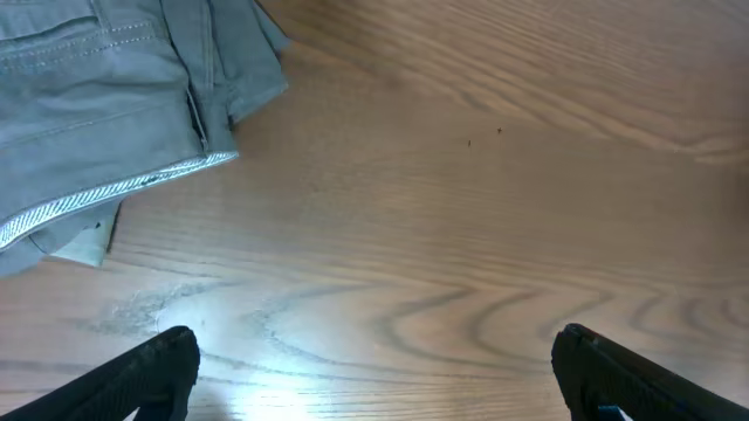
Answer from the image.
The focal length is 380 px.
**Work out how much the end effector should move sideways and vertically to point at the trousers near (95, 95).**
6.5 inches left, 1.4 inches up.

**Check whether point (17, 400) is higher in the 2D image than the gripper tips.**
No.

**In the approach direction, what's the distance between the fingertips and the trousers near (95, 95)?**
6.2 inches.

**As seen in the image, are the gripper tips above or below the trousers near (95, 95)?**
Below.

